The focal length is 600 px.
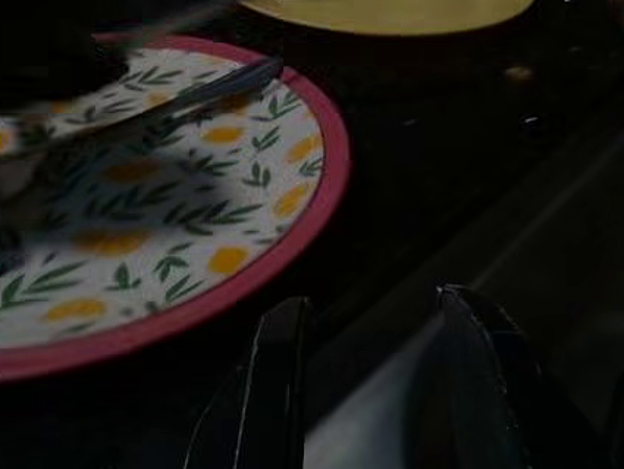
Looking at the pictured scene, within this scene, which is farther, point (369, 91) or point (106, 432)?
point (369, 91)

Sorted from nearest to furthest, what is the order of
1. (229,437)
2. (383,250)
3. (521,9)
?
(229,437) → (383,250) → (521,9)

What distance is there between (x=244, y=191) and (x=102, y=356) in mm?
88

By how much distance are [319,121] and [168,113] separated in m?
0.071

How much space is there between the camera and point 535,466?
0.067 metres

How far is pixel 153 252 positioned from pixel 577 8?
0.364 m

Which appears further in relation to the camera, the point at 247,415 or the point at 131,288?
the point at 131,288

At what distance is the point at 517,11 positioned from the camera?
36.9 centimetres

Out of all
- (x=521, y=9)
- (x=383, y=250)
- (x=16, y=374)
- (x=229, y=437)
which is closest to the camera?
(x=229, y=437)

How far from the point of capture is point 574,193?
28.2 centimetres

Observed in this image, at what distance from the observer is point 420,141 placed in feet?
0.947

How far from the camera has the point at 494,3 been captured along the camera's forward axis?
390 millimetres

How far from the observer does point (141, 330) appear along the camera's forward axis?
6.87 inches

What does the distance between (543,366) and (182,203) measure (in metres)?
0.172

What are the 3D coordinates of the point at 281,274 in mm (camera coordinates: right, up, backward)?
(-10, -13, -197)

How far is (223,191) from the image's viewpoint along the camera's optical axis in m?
0.233

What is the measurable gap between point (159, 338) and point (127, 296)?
0.026m

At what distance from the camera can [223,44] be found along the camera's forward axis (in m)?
0.311

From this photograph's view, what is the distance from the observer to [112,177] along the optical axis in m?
0.243

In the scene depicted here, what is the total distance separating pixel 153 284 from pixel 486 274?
131 mm

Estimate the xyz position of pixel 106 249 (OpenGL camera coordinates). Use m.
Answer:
(-0.072, -0.005, -0.211)

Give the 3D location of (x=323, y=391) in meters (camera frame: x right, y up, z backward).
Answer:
(0.004, -0.051, -0.195)

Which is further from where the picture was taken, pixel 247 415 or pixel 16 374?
pixel 16 374
